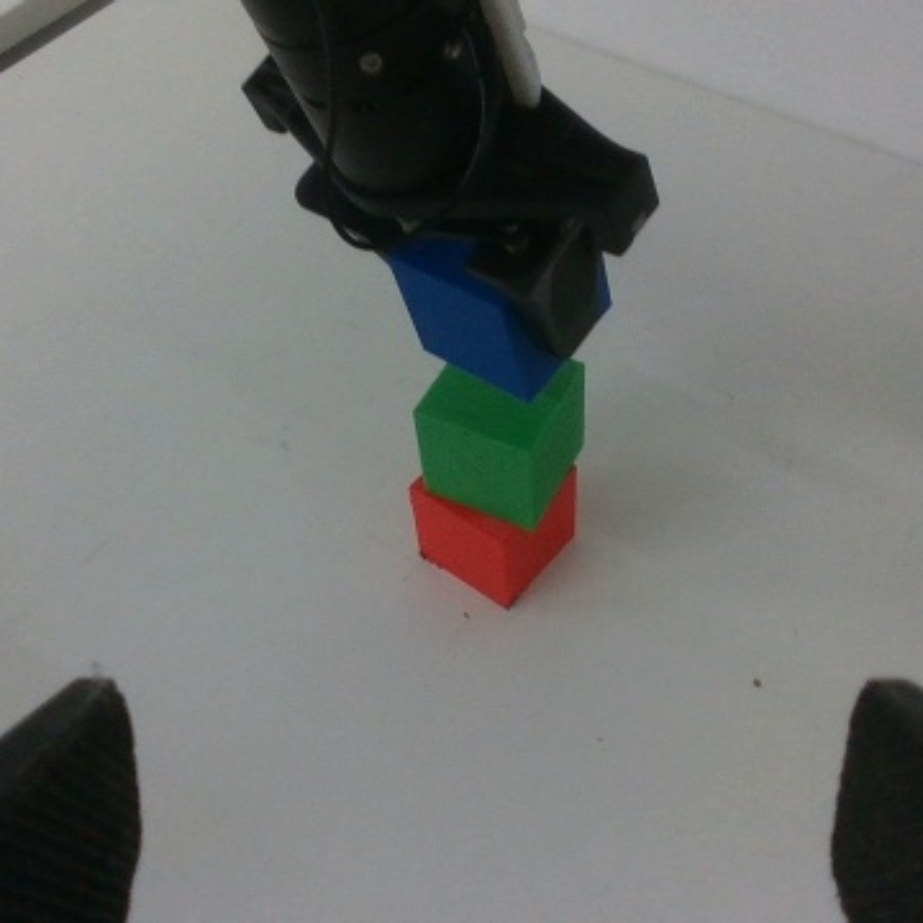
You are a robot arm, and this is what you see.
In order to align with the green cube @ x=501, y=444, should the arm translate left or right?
Right

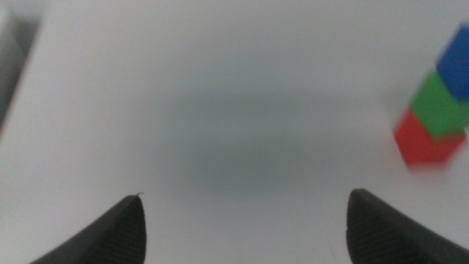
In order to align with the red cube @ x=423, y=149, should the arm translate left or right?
Right

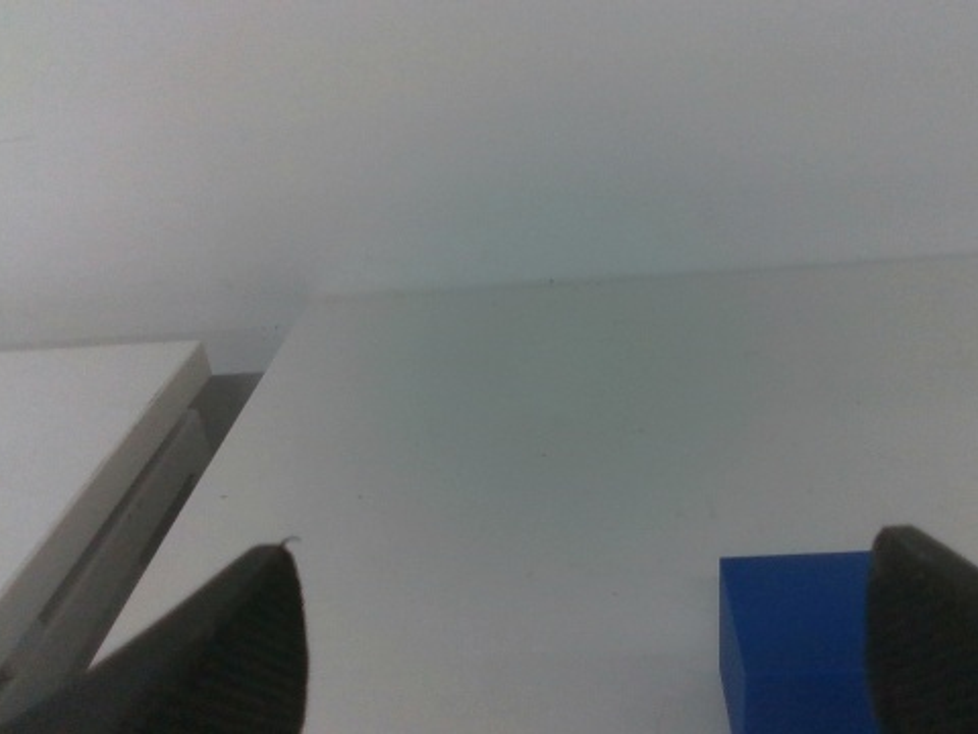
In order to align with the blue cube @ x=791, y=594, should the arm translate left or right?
Right

